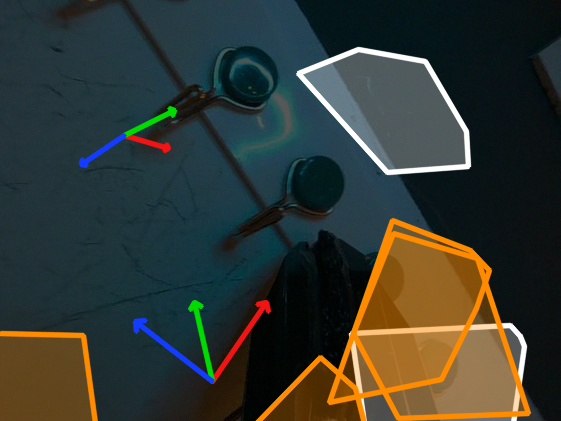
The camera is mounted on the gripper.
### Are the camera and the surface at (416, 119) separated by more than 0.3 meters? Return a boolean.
False

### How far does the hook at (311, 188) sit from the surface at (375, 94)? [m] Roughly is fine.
0.05 meters

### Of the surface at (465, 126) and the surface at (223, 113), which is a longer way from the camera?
The surface at (465, 126)

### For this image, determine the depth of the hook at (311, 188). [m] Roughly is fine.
0.12 meters

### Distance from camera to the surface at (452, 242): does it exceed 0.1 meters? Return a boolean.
True

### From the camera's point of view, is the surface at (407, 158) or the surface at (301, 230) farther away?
The surface at (407, 158)

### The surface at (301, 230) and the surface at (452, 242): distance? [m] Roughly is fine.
0.07 meters

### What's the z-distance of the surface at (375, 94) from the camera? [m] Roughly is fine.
0.14 meters

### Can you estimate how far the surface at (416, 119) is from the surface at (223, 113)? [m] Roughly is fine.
0.08 meters

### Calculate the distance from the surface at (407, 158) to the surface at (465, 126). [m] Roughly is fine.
0.04 meters

